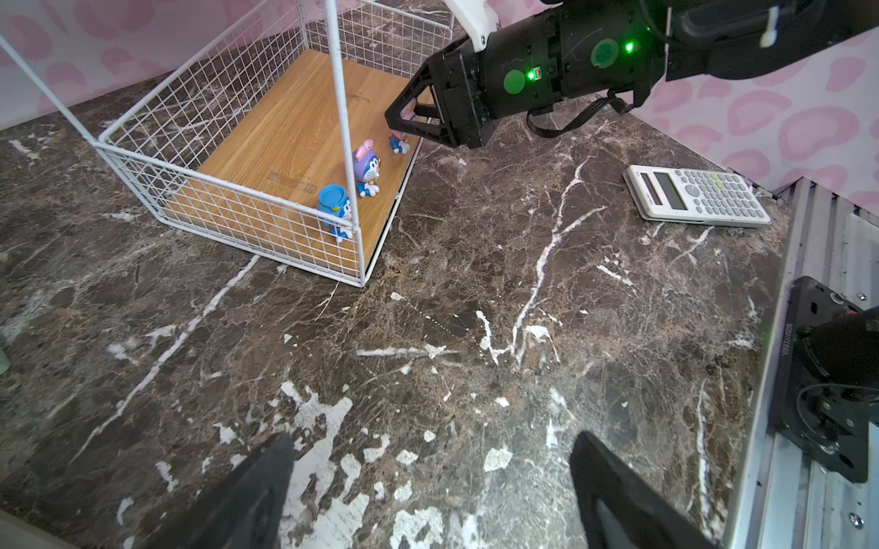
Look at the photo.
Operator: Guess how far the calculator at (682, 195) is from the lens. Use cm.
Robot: 38.3 cm
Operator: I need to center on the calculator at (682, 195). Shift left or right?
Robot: right
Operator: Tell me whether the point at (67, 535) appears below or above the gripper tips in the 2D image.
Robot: below
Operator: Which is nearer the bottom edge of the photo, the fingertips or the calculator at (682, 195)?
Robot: the fingertips
